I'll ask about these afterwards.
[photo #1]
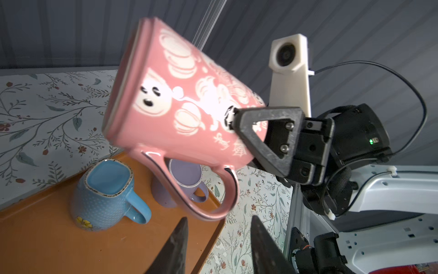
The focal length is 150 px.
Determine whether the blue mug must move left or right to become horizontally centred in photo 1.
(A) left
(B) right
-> (B)
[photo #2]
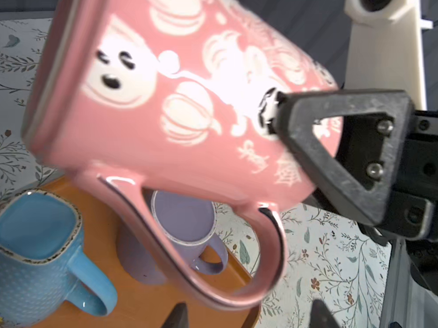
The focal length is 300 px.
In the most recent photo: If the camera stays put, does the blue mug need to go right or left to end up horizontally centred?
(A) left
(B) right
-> (B)
